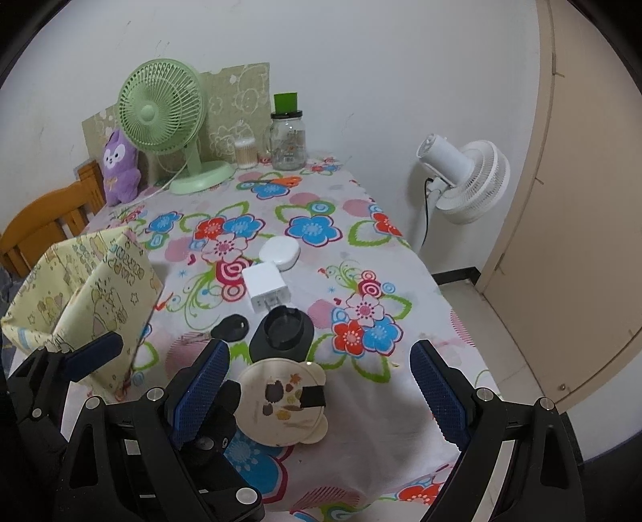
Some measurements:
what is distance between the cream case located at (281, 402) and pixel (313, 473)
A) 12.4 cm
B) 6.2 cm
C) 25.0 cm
B
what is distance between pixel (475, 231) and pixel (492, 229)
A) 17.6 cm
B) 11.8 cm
B
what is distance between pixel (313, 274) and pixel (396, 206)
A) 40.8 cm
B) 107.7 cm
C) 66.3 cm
C
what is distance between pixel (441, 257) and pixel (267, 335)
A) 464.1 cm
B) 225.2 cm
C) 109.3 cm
C
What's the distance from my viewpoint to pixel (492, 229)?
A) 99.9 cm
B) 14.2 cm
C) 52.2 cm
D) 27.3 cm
A
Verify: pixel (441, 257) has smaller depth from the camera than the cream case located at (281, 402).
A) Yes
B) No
B
